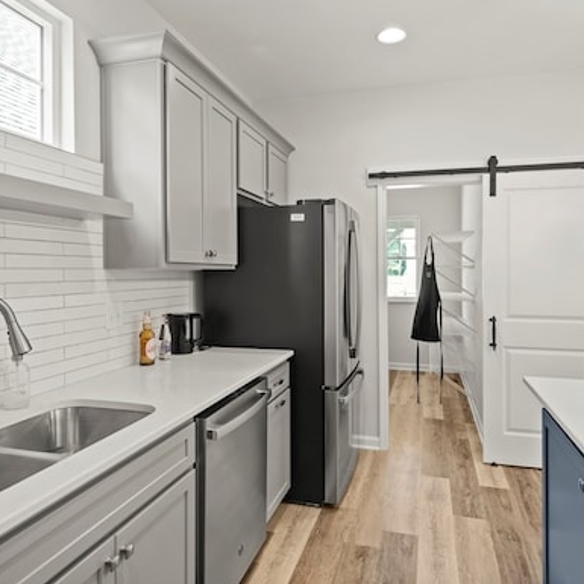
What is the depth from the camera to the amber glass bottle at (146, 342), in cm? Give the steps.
Edges: (147, 312), (147, 365)
Physical size across the view ~ 26.8 cm
Apparent size = 365 - 312 = 53 px
Focal length ~ 470 px
Distance from the camera = focal length * physical size / apparent size = 470 * 26.8 / 53 = 237.7 cm
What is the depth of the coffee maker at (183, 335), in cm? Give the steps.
Edges: (183, 312), (183, 354)
Physical size across the view ~ 23.2 cm
Apparent size = 354 - 312 = 42 px
Distance from the camera = focal length * physical size / apparent size = 470 * 23.2 / 42 = 259.6 cm
